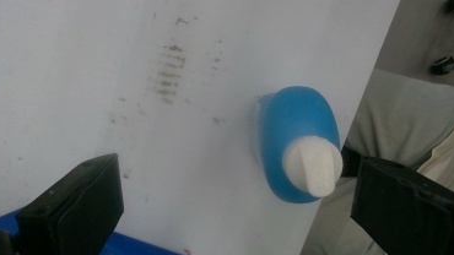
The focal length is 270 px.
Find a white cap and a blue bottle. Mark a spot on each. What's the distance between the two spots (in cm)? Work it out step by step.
White cap: pixel (312, 161), depth: about 14.8 cm
Blue bottle: pixel (298, 137), depth: about 16.6 cm
Gap across the image: about 1.4 cm
Depth gap = 16.6 - 14.8 = 1.8 cm
Straight-line distance = sqrt(gap across the image^2 + depth gap^2) = sqrt(1.4^2 + 1.8^2) = 2.3 cm
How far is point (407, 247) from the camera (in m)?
0.072
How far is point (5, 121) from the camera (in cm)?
36.6
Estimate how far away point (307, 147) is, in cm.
15.3
